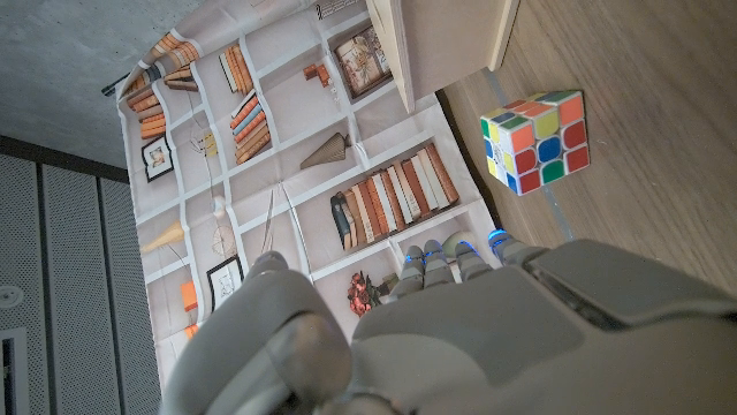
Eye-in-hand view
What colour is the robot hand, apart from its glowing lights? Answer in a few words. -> Mostly grey.
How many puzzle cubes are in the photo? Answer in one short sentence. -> There is one puzzle cube.
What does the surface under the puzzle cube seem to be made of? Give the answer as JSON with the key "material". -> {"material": "wood"}
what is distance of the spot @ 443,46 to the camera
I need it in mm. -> 243
